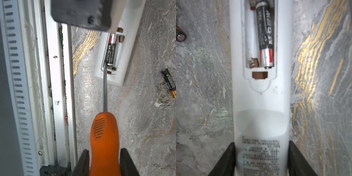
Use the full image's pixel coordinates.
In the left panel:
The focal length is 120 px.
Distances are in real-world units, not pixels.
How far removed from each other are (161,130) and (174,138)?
0.025 metres

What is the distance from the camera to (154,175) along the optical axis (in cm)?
20.1

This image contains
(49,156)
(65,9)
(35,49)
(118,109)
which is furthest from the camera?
(49,156)

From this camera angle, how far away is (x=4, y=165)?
311mm

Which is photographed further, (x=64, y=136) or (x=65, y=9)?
(x=64, y=136)

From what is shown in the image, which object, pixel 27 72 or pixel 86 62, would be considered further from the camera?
pixel 27 72

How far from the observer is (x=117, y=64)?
0.174 meters

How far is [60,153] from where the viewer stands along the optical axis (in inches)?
10.12

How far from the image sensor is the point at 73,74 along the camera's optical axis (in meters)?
0.214

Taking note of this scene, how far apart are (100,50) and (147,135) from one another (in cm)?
15.4

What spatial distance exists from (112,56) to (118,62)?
12mm

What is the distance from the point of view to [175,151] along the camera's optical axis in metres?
0.182

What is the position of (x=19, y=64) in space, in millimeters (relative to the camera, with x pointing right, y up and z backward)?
(-125, 41, -241)

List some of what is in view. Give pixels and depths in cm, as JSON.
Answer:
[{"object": "metal rail", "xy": [58, 94], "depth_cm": 23.1}, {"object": "orange-handled screwdriver", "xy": [104, 130], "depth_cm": 8.7}]

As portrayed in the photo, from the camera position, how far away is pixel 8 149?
0.970 feet

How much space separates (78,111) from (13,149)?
7.33 inches

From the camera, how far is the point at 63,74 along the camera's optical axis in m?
0.221

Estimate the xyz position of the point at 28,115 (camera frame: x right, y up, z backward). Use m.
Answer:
(-0.119, -0.052, -0.260)
